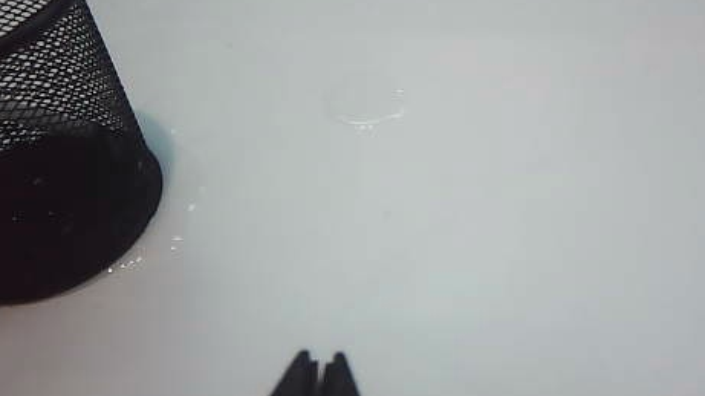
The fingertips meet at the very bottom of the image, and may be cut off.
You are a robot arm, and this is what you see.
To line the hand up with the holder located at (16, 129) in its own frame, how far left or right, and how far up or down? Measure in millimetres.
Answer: Left: 103 millimetres / down: 30 millimetres
